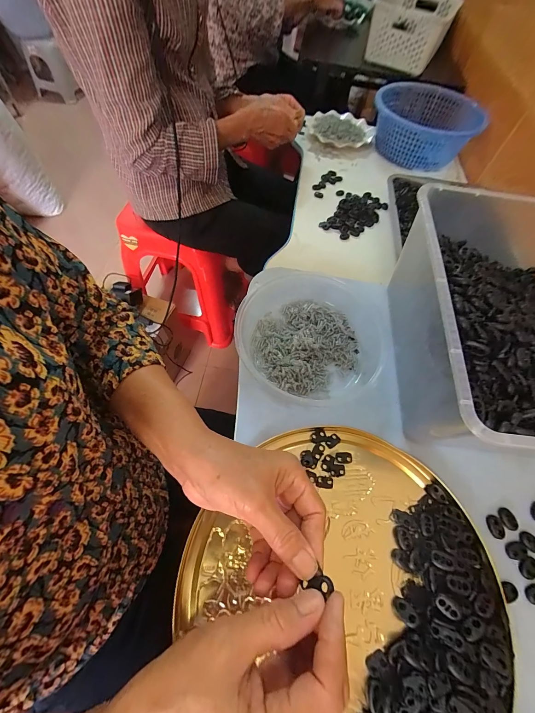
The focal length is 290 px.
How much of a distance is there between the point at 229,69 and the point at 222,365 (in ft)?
3.595

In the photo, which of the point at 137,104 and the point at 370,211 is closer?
the point at 137,104

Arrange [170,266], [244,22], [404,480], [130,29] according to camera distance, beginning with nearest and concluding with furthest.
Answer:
[404,480] → [130,29] → [244,22] → [170,266]

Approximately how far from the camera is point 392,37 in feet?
2.549

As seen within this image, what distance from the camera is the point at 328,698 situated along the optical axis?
152mm

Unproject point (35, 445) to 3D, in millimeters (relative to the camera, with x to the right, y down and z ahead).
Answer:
(-148, 56, 184)

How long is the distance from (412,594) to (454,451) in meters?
0.155

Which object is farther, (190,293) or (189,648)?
(190,293)

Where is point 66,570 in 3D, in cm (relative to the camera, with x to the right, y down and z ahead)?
(-17.0, 18.2, 24.5)

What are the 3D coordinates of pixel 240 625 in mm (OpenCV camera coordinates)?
(-17, 164, 177)

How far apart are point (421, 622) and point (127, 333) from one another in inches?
15.37

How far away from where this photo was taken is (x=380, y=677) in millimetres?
243

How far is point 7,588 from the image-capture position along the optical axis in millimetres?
190

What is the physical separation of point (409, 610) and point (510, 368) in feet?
0.778

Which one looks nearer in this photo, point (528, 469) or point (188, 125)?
point (528, 469)

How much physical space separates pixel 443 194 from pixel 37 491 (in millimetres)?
482

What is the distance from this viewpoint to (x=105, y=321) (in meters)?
0.299

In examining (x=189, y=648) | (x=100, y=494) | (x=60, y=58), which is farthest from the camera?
(x=60, y=58)

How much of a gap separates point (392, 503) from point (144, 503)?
11.15 inches

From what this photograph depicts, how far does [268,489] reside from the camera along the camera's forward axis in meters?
0.216

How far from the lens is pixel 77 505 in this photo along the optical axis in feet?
0.773

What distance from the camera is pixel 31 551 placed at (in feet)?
0.670

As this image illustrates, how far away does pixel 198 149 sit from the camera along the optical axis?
591mm
